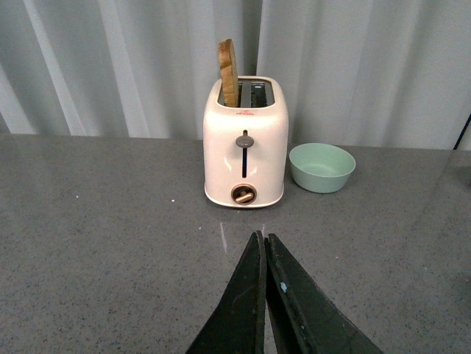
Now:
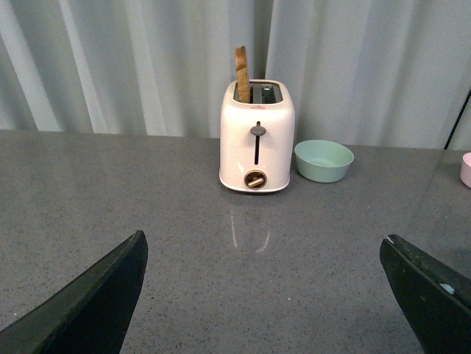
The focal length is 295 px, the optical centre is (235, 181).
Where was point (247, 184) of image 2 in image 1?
[235, 199]
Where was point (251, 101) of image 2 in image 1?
[238, 103]
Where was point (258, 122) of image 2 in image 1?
[245, 130]
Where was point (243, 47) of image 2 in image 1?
[229, 40]
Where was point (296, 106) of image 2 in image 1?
[291, 106]
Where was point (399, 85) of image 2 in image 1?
[407, 80]
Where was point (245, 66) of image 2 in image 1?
[230, 63]
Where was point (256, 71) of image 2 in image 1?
[246, 66]
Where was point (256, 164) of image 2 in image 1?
[244, 177]
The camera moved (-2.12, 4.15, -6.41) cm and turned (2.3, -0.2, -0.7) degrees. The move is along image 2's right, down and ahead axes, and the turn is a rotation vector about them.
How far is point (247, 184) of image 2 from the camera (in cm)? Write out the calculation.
Match in image 1: (235, 199)
Lens distortion: small
With the camera's turn undone = (235, 199) rotated by (-2.3, 0.2, 0.7) degrees = (236, 211)
Parallax in y = 211 - 184 = 27 px
Pixels from centre = 211 - 181 = 30 px
Depth = (focal length * move down - pixels from centre * move ahead) / parallax = (295 * 4.15 - 30 * (-6.41)) / 27 = (1224.25 - (-192.3)) / 27 = 1416.55 / 27 = 52.5 cm
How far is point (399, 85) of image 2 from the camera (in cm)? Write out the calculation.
Match in image 1: (407, 80)
Lens distortion: small
With the camera's turn undone = (407, 80) rotated by (-2.3, 0.2, 0.7) degrees = (407, 95)
Parallax in y = 95 - 85 = 10 px
Pixels from centre = 95 - 181 = -86 px
Depth = (focal length * move down - pixels from centre * move ahead) / parallax = (295 * 4.15 - (-86) * (-6.41)) / 10 = (1224.25 - 551.26) / 10 = 672.99 / 10 = 67.3 cm
